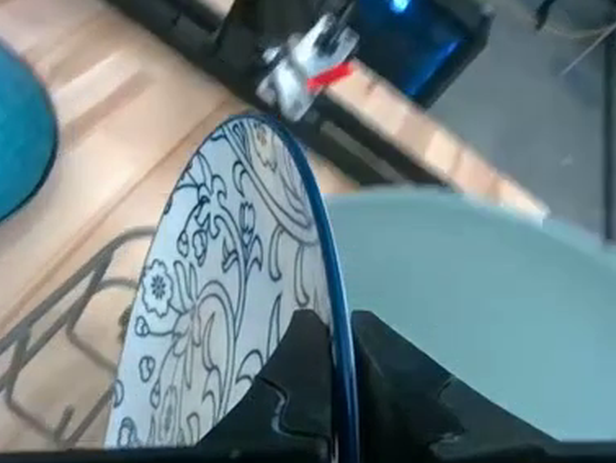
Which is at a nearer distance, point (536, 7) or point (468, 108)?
point (468, 108)

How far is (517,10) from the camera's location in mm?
3686

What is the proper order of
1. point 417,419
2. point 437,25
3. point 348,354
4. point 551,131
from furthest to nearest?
point 551,131 → point 437,25 → point 348,354 → point 417,419

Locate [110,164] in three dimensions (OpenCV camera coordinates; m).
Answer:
(-0.152, -0.051, 0.407)

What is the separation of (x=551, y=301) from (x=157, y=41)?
18.23 inches

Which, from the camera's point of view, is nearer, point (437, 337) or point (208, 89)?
point (437, 337)

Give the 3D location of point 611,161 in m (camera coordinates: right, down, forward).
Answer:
(1.766, -0.408, 3.088)

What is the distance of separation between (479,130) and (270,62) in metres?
2.273

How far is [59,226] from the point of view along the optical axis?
0.360m

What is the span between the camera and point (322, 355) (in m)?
0.083

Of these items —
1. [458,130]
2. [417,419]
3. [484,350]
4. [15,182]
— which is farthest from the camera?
[458,130]

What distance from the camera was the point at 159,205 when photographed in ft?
1.337

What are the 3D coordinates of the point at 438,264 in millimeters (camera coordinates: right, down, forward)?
(41, 10, 168)

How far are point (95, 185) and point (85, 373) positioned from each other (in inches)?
5.62

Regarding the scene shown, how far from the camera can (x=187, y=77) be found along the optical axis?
49.9 cm

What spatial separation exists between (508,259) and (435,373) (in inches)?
3.41

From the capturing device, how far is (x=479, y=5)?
1.933 meters

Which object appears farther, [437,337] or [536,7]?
[536,7]

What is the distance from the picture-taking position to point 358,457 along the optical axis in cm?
8.2

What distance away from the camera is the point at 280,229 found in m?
0.143

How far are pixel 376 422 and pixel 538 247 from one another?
0.092 m

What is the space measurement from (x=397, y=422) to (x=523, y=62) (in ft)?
11.843

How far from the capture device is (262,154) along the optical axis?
0.494 ft
